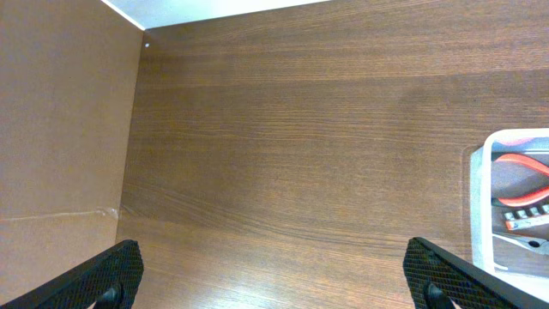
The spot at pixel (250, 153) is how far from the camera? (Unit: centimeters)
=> 51.0 cm
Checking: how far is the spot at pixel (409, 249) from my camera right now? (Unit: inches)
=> 3.7 in
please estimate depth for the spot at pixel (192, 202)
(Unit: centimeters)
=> 54.2 cm
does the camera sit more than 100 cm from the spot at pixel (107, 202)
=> no
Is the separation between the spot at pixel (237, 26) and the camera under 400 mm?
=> no
